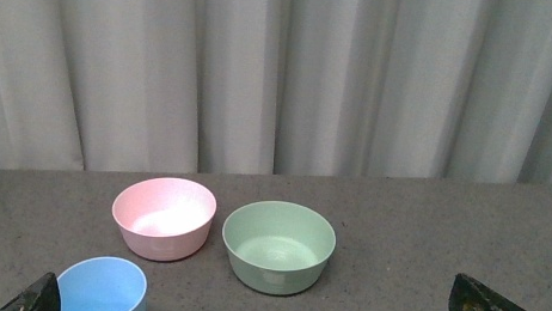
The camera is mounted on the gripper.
Query: In terms of the image's left and right, which way does the pink round plastic bowl located at <164, 214> go to reach the pale green round bowl located at <281, 242>?
Result: Right.
Query: Is the pale green round bowl located at <281, 242> too wide for fingers limited to a 0.079 m opening?
Result: Yes.
Query: Does the width of the pink round plastic bowl located at <164, 214> fall short of 0.066 m?
Result: No.
